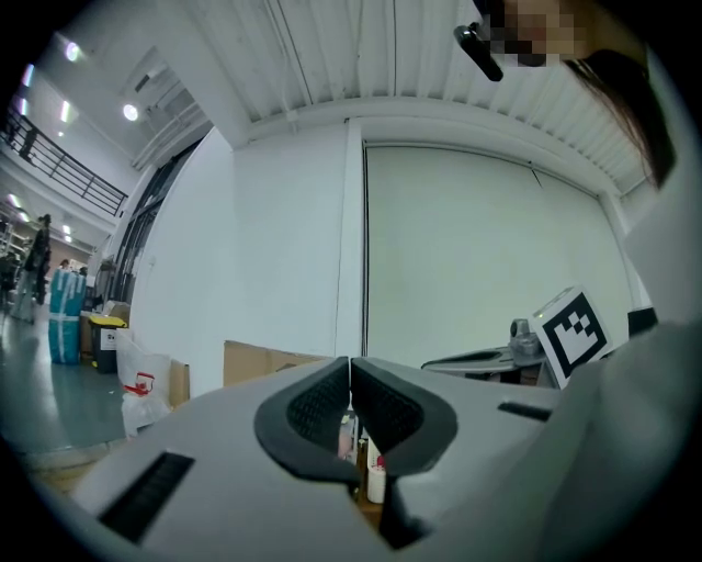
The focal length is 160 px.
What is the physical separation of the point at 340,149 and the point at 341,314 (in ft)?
3.805

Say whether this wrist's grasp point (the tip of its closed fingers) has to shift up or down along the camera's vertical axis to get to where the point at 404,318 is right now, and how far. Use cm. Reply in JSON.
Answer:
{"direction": "down", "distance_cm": 16.5}

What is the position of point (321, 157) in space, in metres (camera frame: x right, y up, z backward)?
(-0.192, 0.882, -1.032)

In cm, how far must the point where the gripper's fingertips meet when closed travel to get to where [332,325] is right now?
62.2

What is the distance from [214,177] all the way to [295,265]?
56.83 inches

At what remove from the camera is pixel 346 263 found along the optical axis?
751 mm

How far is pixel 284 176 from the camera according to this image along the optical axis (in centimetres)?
102.3

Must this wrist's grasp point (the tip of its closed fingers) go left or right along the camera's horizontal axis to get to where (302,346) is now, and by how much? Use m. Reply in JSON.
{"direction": "left", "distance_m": 0.216}

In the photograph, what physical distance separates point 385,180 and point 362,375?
135.0 cm

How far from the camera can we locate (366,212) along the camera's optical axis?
1.065 m

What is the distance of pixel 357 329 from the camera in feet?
2.180

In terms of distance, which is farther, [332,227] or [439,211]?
[439,211]

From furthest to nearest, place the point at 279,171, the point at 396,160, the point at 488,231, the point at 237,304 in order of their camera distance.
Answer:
the point at 396,160 > the point at 279,171 > the point at 488,231 > the point at 237,304

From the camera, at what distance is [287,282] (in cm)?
79.4

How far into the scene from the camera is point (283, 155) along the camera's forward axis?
3.622 feet

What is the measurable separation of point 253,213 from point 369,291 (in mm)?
895

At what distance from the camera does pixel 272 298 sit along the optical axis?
0.781m

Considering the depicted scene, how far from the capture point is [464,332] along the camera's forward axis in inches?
31.08

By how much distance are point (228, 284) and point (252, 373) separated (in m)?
0.516

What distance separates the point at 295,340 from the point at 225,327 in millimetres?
444

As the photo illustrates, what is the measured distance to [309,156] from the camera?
1054 millimetres

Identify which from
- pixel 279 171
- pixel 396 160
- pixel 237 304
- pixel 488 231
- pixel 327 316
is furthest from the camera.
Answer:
pixel 396 160

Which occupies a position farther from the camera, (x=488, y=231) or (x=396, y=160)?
(x=396, y=160)

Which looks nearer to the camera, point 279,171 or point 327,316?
point 327,316

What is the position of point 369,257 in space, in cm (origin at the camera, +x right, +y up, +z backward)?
(12.4, 12.8, -97.5)

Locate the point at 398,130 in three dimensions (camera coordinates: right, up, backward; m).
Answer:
(0.443, 1.311, -1.125)

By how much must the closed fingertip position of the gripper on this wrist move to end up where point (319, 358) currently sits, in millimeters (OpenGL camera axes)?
(-129, -283, -540)
